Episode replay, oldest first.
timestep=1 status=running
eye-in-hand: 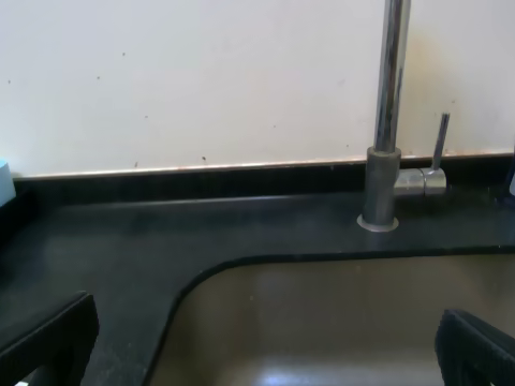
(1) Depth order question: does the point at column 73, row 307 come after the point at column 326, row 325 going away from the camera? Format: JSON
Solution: {"estimate": false}
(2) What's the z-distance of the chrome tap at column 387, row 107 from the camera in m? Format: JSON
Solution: {"estimate_m": 0.353}
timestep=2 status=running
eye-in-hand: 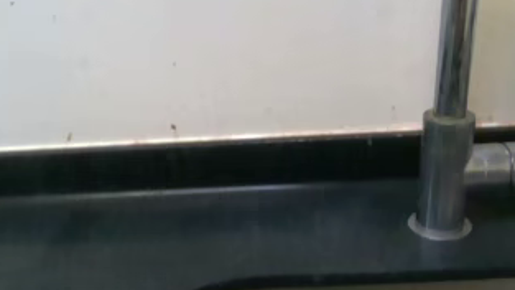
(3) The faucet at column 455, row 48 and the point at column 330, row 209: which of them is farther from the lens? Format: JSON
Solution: {"estimate": "point at column 330, row 209"}
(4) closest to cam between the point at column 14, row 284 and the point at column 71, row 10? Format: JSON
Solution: {"estimate": "point at column 14, row 284"}
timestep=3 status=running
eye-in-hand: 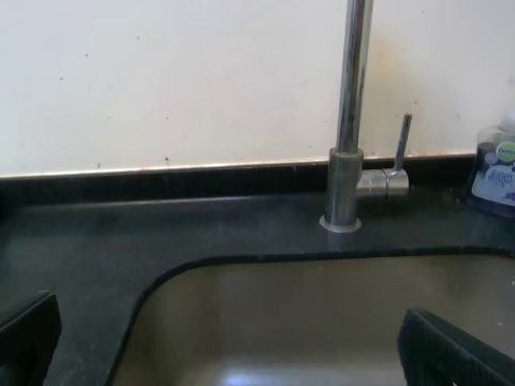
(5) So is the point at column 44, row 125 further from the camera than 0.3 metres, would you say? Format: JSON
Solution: {"estimate": true}
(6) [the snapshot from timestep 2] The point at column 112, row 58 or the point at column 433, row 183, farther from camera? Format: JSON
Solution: {"estimate": "point at column 112, row 58"}
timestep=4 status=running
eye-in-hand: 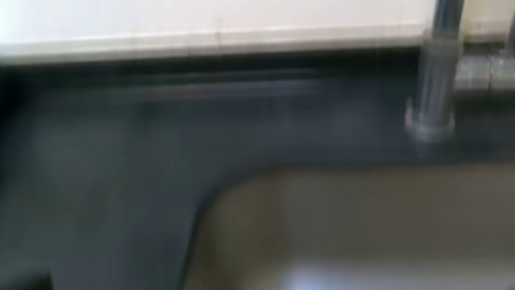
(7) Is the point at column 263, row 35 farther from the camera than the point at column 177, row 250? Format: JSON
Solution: {"estimate": true}
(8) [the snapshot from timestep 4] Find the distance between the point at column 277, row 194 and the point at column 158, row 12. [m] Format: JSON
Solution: {"estimate_m": 0.303}
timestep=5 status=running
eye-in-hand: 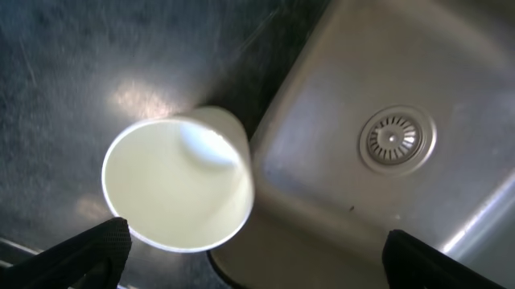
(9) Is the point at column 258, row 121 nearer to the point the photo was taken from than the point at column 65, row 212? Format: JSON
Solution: {"estimate": true}
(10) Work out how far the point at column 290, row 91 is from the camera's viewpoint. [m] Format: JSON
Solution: {"estimate_m": 0.189}
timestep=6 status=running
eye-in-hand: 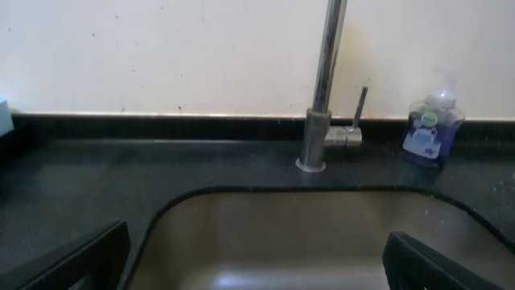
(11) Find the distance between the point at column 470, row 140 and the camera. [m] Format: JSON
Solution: {"estimate_m": 0.455}
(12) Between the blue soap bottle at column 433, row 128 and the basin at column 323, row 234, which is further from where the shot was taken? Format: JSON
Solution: {"estimate": "blue soap bottle"}
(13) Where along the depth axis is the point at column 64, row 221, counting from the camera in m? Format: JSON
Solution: {"estimate_m": 0.295}
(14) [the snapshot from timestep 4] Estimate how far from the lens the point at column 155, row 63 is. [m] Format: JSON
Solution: {"estimate_m": 0.512}
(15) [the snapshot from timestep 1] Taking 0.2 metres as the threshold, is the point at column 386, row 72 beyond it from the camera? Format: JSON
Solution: {"estimate": true}
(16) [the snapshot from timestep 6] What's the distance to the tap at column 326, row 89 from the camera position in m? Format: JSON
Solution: {"estimate_m": 0.340}
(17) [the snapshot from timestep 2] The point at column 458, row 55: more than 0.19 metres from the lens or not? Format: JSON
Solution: {"estimate": true}
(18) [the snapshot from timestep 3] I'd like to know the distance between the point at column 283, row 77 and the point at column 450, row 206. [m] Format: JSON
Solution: {"estimate_m": 0.260}
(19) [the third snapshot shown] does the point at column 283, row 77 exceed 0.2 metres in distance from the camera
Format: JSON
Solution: {"estimate": true}
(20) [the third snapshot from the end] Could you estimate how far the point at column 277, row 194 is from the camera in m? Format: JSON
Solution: {"estimate_m": 0.328}
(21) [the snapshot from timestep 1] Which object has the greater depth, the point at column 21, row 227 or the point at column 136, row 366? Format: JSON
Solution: {"estimate": "point at column 21, row 227"}
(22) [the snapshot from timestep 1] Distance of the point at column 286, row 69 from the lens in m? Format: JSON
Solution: {"estimate_m": 0.472}
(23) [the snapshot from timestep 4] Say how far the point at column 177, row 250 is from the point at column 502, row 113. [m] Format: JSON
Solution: {"estimate_m": 0.298}
